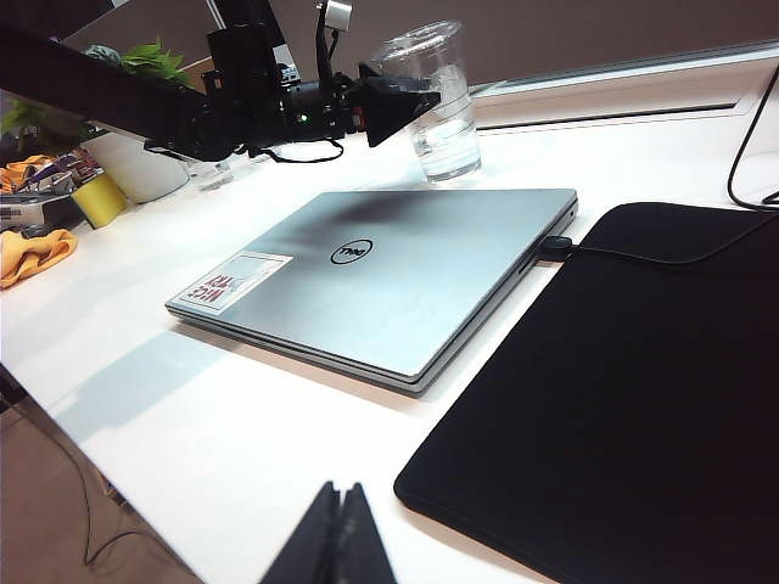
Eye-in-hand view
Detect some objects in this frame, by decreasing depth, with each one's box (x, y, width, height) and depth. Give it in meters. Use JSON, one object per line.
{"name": "orange cloth", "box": [0, 155, 54, 38], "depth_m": 1.512}
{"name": "yellow cylinder", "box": [72, 173, 55, 56], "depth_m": 0.975}
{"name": "orange cloth", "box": [0, 229, 77, 59], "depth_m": 0.855}
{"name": "silver laptop", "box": [166, 190, 411, 202], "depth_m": 0.413}
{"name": "black desk mat", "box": [394, 203, 385, 381], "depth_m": 0.255}

